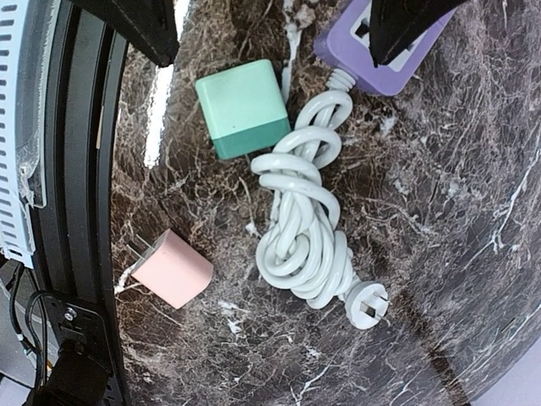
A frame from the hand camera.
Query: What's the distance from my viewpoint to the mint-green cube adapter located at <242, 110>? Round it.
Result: 14 centimetres
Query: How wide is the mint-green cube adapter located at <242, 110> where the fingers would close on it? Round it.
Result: 4 centimetres
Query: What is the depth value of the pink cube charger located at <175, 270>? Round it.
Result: 18 centimetres
